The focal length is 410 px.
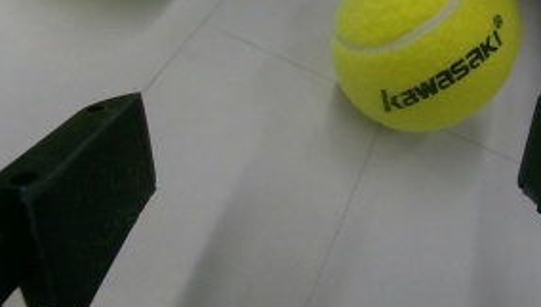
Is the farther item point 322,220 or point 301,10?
point 301,10

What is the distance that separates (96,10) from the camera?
0.190 meters

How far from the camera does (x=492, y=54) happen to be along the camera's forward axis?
120 mm

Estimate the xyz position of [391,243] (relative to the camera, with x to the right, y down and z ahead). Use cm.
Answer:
(4.3, 3.2, 14.5)

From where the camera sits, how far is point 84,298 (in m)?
0.066

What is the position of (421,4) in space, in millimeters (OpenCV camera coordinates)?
(45, -45, 119)

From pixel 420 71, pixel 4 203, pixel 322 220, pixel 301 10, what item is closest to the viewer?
pixel 4 203

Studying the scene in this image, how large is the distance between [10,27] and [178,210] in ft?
0.364

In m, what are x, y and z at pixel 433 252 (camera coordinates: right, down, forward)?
(0.059, 0.036, 0.144)

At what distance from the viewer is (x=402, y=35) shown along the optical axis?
4.79 inches

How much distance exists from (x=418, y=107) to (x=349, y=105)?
4.6 cm

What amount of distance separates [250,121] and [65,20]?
0.094m

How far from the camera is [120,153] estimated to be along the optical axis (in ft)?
0.241

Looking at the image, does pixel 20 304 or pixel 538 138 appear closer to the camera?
pixel 538 138

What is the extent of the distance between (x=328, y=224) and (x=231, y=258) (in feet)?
0.117

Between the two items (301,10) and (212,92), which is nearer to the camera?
(212,92)

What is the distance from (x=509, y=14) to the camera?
0.398ft

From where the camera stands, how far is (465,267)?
0.142 metres

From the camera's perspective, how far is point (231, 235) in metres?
0.142

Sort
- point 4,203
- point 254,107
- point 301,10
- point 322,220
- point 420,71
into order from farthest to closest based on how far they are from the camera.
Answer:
point 301,10
point 254,107
point 322,220
point 420,71
point 4,203

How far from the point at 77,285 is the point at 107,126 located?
0.025 m

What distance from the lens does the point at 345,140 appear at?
6.52 inches

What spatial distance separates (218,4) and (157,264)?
0.125m
